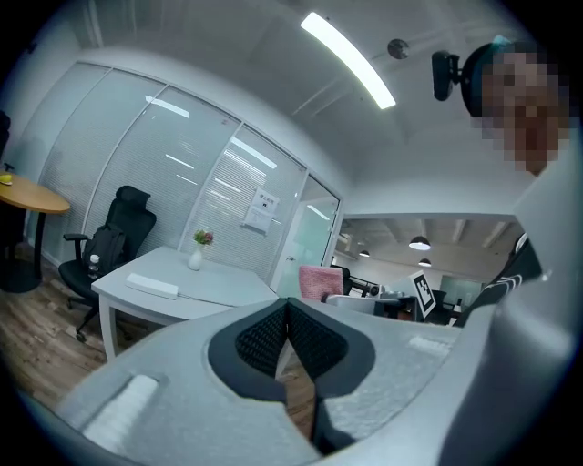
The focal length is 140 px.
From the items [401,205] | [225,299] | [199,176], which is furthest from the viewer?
[401,205]

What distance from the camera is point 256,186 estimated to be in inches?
66.22

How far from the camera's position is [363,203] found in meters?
2.430

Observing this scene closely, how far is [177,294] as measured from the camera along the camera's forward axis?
1.632ft

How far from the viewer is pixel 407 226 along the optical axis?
3314 mm

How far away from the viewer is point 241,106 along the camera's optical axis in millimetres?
1490

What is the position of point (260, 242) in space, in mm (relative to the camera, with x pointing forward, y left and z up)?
(1741, 377, -157)

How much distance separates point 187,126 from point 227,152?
0.607 m

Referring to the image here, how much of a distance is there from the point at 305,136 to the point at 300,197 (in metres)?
1.157

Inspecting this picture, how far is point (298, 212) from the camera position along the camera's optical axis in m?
2.134

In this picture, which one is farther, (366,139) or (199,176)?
(366,139)

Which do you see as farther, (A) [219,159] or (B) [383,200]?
(B) [383,200]

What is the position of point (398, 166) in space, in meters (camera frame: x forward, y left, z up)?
(2.021, -2.020, 1.193)

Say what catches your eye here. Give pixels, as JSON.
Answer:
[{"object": "power strip", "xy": [152, 286]}]

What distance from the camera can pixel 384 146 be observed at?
2309mm

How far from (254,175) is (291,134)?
1.027 meters

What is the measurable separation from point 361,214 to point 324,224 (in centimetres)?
71.9

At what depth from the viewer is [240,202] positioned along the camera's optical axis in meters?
1.577
